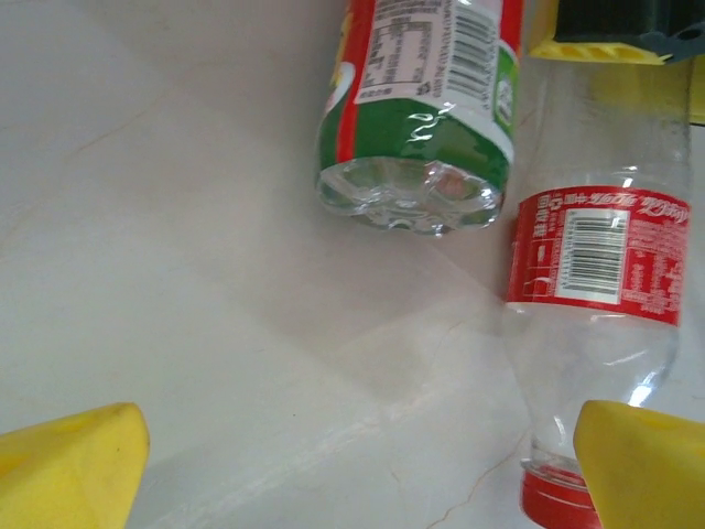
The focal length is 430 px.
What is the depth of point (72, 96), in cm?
13.8
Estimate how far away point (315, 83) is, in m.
0.171
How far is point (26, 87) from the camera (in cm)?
13.4
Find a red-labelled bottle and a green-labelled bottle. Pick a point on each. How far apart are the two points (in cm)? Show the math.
Red-labelled bottle: pixel (595, 259), depth ≈ 15.7 cm
Green-labelled bottle: pixel (422, 105), depth ≈ 11.1 cm
Difference across the image ≈ 8.1 cm
Depth difference = 15.7 − 11.1 = 4.6 cm
Distance = √(difference across the image² + depth difference²) = √(8.1² + 4.6²) = 9.3 cm
